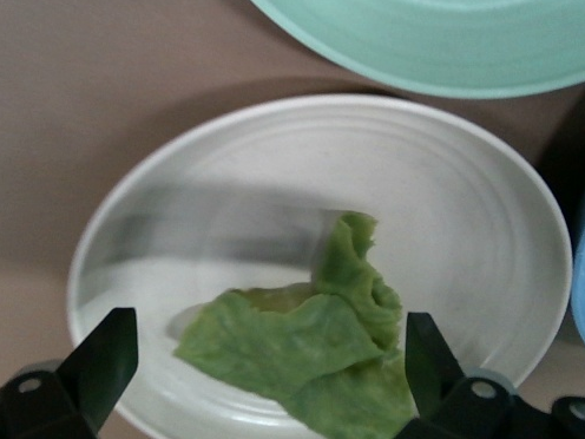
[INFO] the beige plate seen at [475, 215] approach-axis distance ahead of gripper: 1.9 centimeters
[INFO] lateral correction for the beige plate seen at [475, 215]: right
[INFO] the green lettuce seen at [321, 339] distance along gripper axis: 2.4 centimeters
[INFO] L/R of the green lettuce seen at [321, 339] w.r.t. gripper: right
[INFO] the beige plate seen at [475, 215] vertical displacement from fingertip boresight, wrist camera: up by 3.9 centimeters
